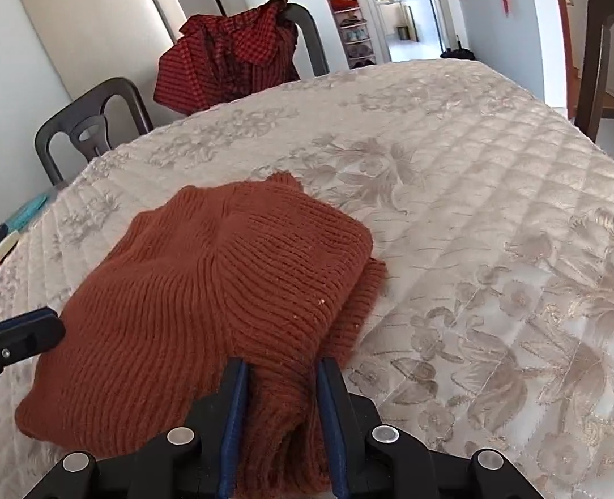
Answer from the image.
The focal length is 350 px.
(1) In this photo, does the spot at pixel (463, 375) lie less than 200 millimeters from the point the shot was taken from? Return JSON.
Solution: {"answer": true}
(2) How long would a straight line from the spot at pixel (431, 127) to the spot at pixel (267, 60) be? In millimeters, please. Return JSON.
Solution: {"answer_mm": 585}
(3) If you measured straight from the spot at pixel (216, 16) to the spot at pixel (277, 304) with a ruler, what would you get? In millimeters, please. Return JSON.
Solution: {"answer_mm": 892}
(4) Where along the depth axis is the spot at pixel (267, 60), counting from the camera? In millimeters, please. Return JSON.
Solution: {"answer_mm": 729}
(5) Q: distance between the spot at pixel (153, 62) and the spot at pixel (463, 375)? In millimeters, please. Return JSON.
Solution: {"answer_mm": 1214}
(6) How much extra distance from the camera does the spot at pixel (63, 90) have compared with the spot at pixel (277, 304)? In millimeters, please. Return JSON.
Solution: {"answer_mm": 840}
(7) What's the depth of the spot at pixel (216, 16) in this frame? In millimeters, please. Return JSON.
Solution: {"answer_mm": 730}
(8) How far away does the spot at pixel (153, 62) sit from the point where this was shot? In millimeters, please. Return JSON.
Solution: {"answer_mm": 959}
